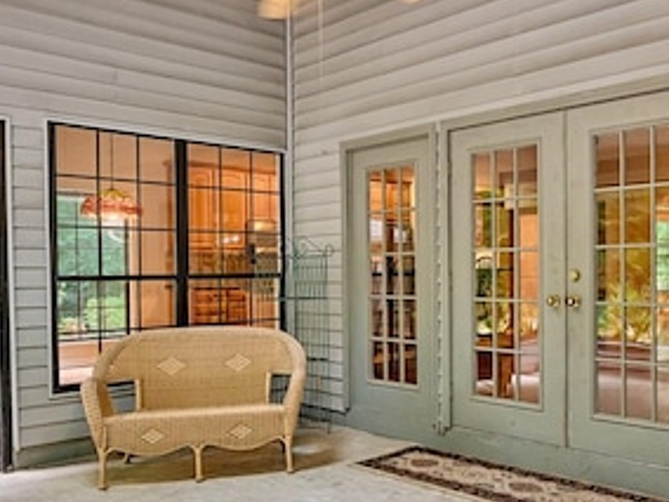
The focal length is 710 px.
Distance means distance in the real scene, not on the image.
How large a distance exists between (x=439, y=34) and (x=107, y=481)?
3730mm

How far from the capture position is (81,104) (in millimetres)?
5491

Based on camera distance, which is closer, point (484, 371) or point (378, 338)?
point (484, 371)

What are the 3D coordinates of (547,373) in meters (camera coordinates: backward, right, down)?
(-4.38, 1.38, 0.79)

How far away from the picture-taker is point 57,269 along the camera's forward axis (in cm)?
542

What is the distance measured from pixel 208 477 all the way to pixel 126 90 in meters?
2.91

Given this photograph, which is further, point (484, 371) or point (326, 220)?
point (326, 220)

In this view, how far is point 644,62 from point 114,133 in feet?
12.6

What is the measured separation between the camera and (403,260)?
552 cm

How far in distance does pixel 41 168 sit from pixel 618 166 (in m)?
3.86

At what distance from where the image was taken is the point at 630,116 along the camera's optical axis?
13.0 feet

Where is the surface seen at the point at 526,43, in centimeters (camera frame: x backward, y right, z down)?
(-454, 126, -135)

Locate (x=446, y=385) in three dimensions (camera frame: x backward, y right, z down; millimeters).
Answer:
(-5073, 832, 983)

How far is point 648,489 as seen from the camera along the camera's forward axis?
148 inches

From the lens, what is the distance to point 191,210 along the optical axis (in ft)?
20.1

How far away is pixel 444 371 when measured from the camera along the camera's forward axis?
16.7 feet

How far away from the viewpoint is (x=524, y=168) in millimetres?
4610

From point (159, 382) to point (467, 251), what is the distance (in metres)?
2.33

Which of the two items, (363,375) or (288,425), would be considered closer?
(288,425)

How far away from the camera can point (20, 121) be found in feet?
17.2

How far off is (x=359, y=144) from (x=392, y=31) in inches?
35.6
